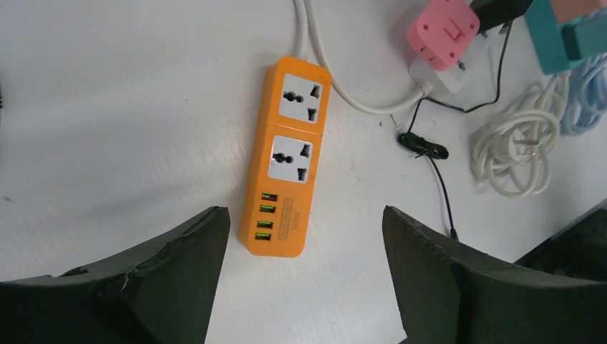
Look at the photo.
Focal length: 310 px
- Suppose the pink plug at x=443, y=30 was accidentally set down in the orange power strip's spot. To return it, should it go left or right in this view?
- right
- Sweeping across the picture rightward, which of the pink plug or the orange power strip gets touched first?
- the orange power strip
